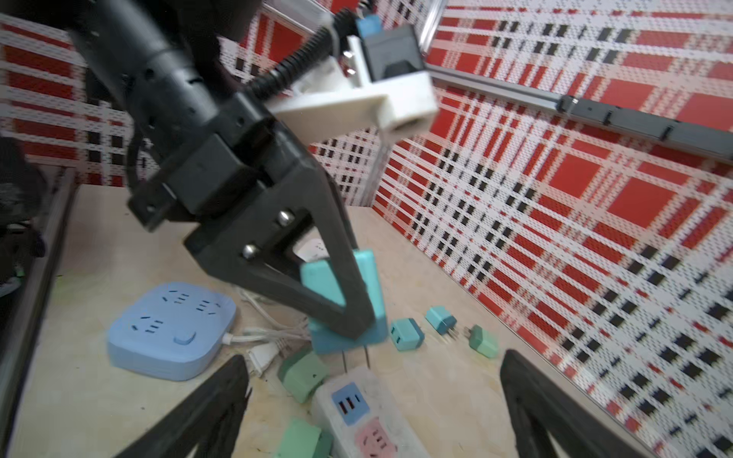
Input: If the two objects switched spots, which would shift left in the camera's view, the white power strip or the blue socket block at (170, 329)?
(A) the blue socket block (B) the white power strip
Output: (B) the white power strip
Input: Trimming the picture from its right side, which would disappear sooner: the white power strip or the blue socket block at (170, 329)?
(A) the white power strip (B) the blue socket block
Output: (A) the white power strip
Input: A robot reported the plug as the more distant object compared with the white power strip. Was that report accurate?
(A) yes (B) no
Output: (B) no
